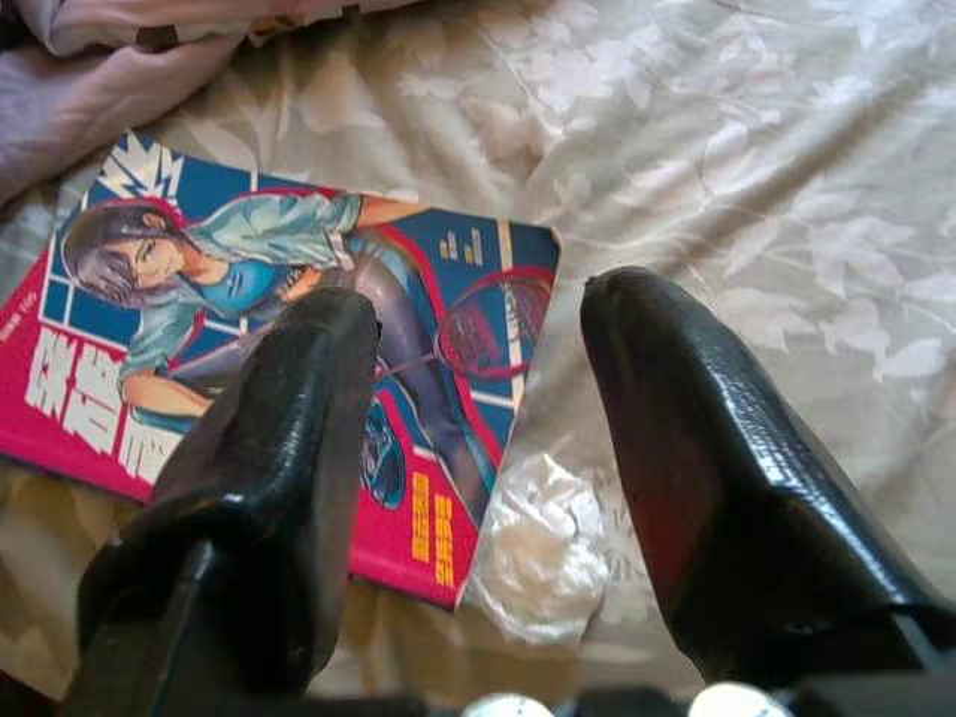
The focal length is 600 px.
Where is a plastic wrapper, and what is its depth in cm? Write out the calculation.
Position in the image: (539, 574)
Endpoints: (521, 638), (568, 472)
Span in the image = √((568 - 521)² + (638 - 472)²) = 173 px
Physical span ≈ 6.0 cm
Distance from the camera = focal length · physical span / span in the image = 600 · 6.0 / 173 = 20.8 cm
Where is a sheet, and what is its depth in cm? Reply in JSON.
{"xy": [752, 150], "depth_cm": 29.9}
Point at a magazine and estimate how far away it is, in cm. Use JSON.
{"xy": [160, 283], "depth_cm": 24.2}
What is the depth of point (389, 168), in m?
0.29
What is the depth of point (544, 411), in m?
0.24
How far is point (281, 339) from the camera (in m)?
0.07
